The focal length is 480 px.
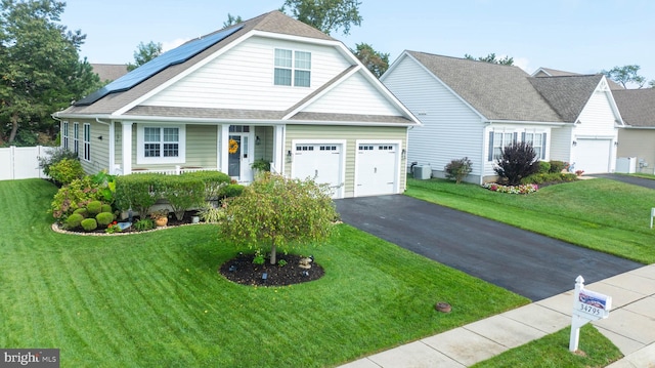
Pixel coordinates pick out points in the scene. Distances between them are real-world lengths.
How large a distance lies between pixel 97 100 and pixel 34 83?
1445 cm

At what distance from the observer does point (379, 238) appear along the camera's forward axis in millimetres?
13320

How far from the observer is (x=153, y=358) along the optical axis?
22.0 ft

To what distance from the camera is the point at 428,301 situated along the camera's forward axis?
9109 millimetres

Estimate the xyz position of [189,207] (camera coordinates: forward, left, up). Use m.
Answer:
(14.02, 3.99, -0.68)

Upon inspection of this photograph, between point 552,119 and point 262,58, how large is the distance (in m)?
17.8

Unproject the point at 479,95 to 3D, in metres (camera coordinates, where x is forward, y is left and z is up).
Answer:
(25.53, -8.02, 4.64)

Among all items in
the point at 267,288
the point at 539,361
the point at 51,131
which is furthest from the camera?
the point at 51,131

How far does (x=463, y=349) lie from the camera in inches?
293

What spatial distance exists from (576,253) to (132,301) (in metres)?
11.2

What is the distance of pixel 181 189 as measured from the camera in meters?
13.6

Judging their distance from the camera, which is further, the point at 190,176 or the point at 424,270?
the point at 190,176

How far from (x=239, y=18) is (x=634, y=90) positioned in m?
33.9

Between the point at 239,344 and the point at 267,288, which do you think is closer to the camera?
the point at 239,344

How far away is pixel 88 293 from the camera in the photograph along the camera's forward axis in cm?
877

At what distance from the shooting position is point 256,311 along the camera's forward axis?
8297 mm

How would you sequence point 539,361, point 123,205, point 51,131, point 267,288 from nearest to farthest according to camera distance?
point 539,361 < point 267,288 < point 123,205 < point 51,131

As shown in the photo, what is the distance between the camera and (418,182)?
24297mm

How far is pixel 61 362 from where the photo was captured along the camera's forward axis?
653cm

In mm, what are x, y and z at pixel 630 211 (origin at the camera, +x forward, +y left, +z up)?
(18766, -11768, -1072)

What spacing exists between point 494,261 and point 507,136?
14.6 meters

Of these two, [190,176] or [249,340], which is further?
[190,176]

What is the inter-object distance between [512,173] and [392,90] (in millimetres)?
9187
